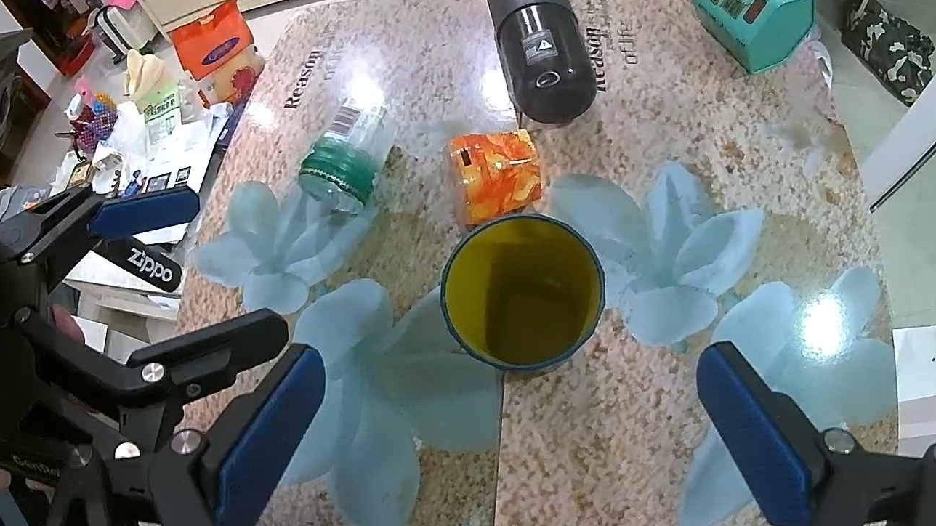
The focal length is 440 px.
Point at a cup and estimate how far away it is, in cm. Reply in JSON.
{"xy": [522, 297], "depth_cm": 27.9}
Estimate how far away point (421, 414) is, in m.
0.264
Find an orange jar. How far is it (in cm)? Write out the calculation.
Pixel: (493, 175)
Edge pixels: (460, 182), (539, 165)
Size in the image = √((539 - 460)² + (182 - 165)²) = 81 px
Actual size ≈ 5.2 cm
Depth = focal length × actual size / size in the image = 440 × 5.2 / 81 = 28.2 cm
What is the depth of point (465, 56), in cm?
39.8
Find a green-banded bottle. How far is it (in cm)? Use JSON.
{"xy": [346, 159], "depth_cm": 29.6}
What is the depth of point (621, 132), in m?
0.341
